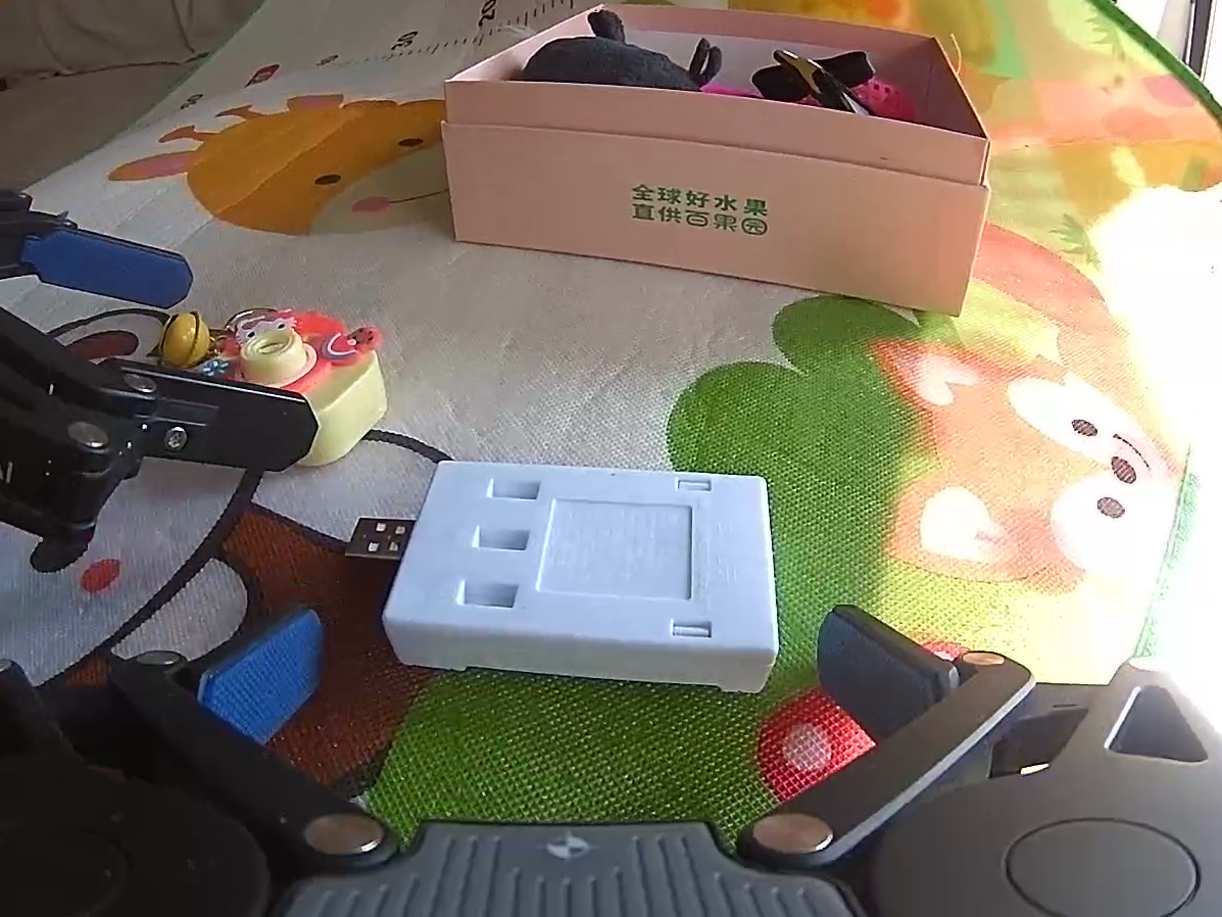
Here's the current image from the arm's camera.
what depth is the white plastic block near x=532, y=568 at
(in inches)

Depth: 5.9 in.

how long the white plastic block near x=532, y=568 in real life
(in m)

I make the white plastic block near x=532, y=568 about 0.075 m.

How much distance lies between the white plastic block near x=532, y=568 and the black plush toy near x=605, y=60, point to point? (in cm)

Straight line: 21.6 cm.

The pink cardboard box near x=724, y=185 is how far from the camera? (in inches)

Somewhere near 9.8 in.

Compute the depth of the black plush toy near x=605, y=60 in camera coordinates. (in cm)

Somewhere near 27.7 cm.

